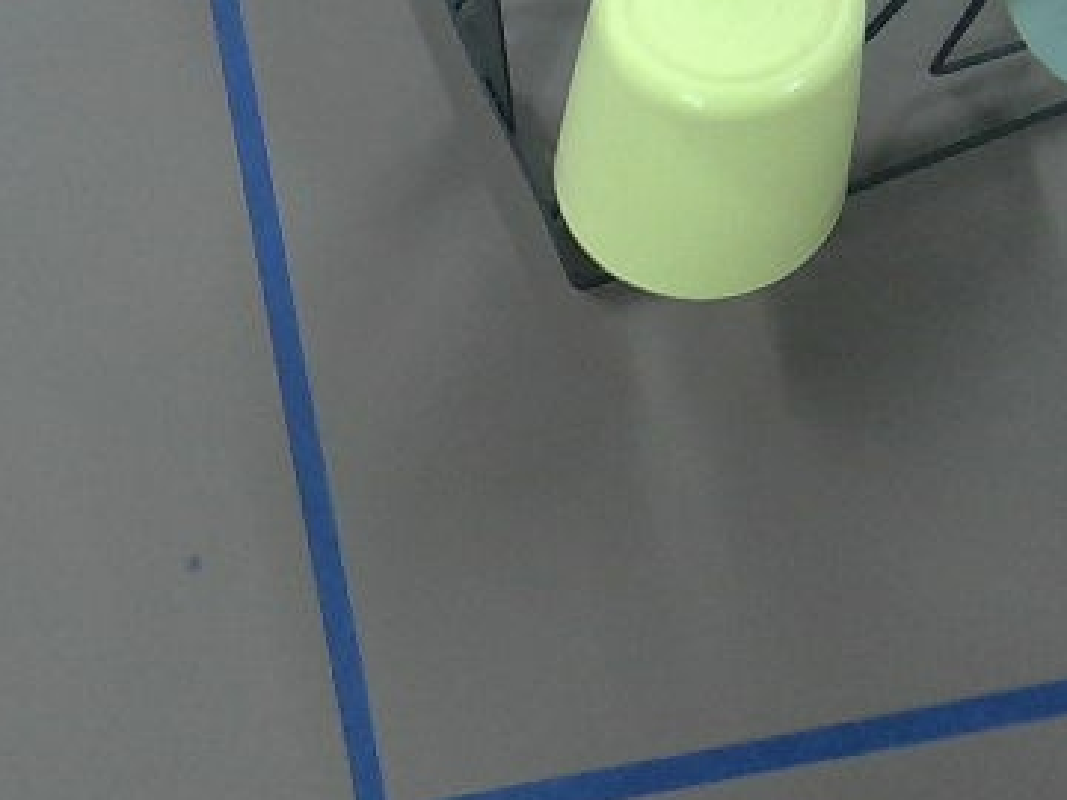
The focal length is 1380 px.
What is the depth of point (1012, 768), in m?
0.419
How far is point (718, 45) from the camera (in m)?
0.301
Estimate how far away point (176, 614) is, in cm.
45.8
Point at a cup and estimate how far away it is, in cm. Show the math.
Pixel: (700, 167)
Edge pixels: (576, 64), (855, 120)
Span in pixels = √((855 - 576)² + (120 - 64)²) = 285 px
Physical span ≈ 6.6 cm
Distance = focal length · physical span / span in pixels = 1380 · 6.6 / 285 = 32.0 cm
